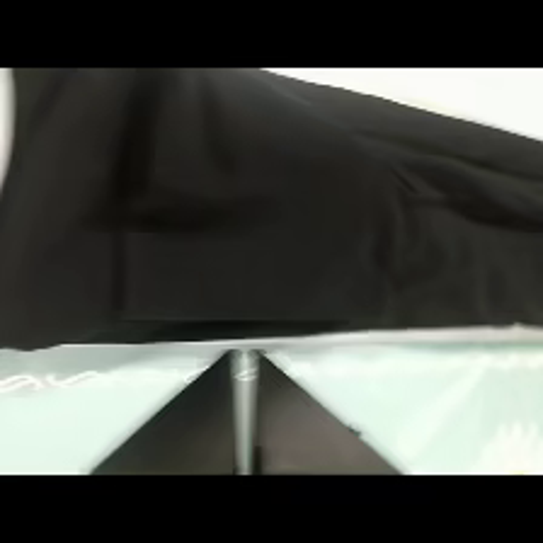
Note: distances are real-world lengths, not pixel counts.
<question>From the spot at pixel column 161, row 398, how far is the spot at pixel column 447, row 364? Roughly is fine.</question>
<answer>About 229 millimeters</answer>
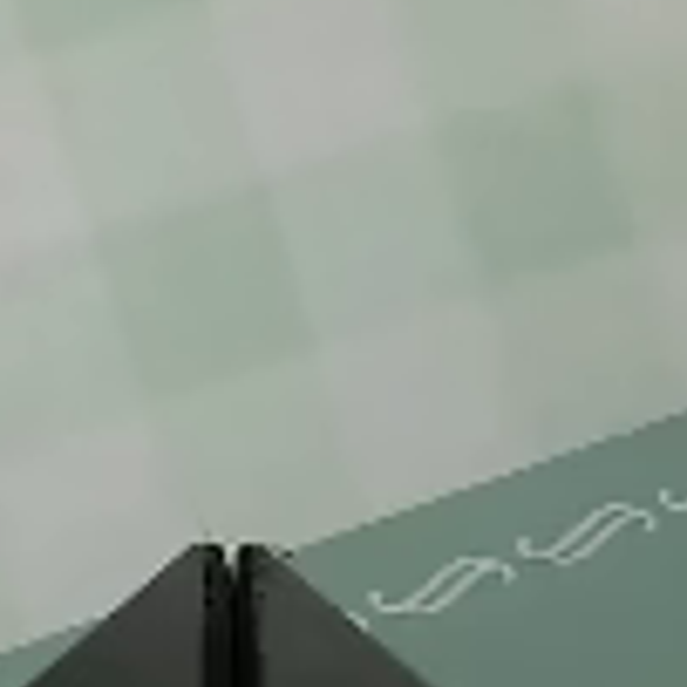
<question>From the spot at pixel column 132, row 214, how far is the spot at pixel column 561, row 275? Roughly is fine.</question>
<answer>About 97 millimeters</answer>
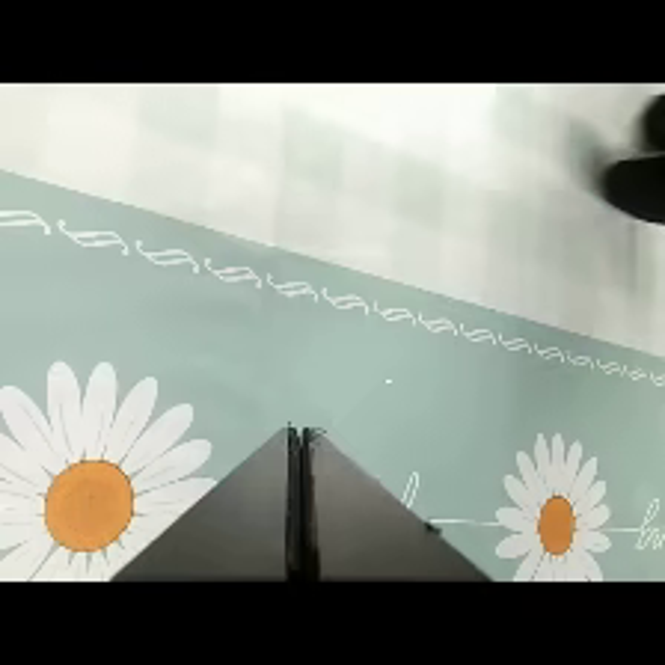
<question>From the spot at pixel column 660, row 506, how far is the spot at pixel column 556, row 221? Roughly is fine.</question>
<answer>About 230 millimeters</answer>
